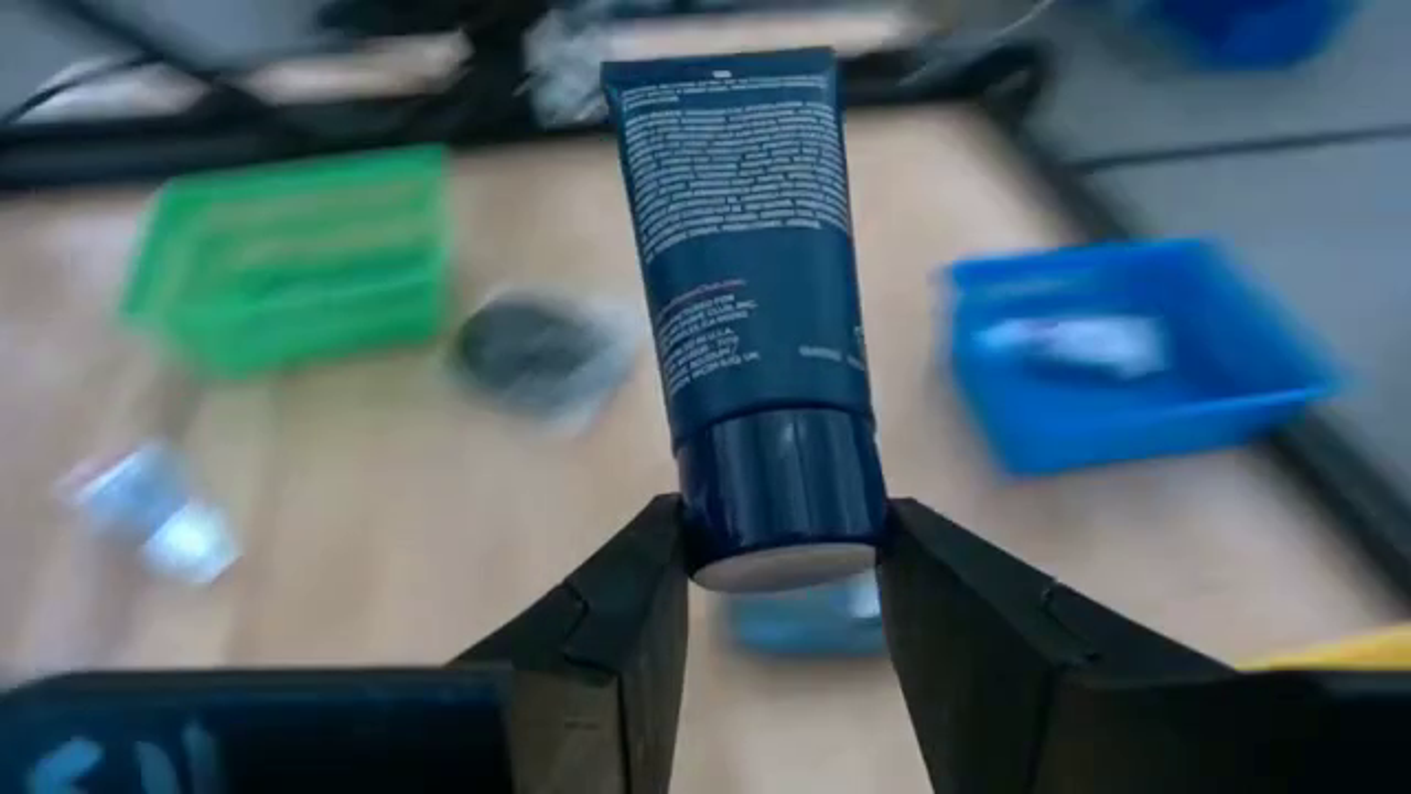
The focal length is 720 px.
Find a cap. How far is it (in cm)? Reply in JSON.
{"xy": [781, 470], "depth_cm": 9.1}
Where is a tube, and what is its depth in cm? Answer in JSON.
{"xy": [728, 122], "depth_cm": 10.6}
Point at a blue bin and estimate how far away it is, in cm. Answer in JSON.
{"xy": [1242, 378], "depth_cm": 36.4}
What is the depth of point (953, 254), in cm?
46.5
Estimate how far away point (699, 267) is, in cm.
10.1
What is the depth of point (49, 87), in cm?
53.9
